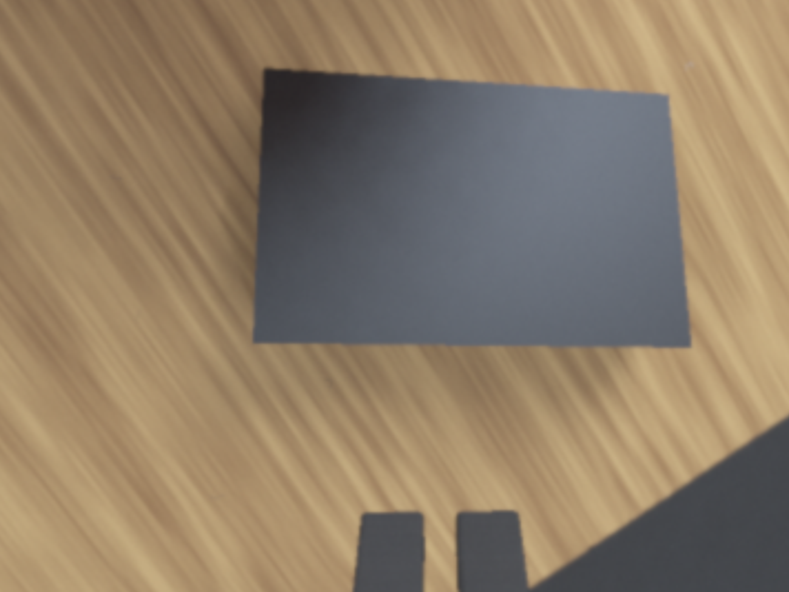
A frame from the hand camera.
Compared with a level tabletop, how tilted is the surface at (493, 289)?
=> 24°
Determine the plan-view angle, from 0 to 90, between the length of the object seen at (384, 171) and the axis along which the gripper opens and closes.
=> 4°
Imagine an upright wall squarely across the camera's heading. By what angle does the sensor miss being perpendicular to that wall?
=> 15°
